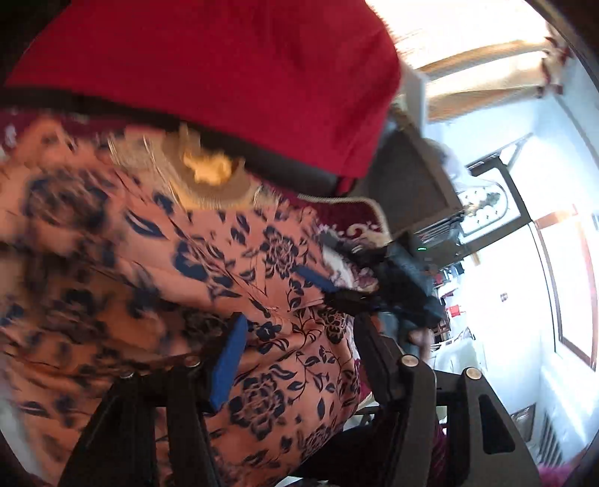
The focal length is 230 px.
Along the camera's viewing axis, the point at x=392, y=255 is 233 mm out.
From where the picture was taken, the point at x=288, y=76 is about 352 mm away.
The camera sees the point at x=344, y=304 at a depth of 258 mm.
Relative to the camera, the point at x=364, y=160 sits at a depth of 671 mm.
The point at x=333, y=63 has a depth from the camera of 377 mm.
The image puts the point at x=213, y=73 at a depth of 263 mm.
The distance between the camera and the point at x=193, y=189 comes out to 261 mm.
